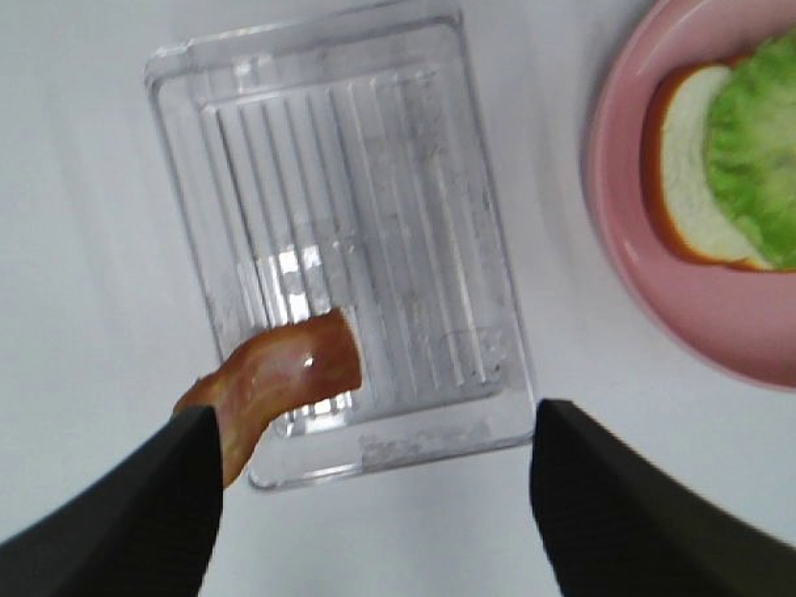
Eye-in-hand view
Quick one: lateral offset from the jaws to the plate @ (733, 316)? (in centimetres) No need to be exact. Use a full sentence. The off-center distance of the plate @ (733, 316) from the gripper centerline is 18 cm to the right.
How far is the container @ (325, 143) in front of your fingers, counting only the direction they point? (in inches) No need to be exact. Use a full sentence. The gripper's remaining advance to be level with the container @ (325, 143) is 9 in.
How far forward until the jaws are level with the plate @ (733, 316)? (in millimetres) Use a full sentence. The along-axis distance from the fingertips to the plate @ (733, 316) works out to 186 mm.
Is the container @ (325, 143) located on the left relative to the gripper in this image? yes
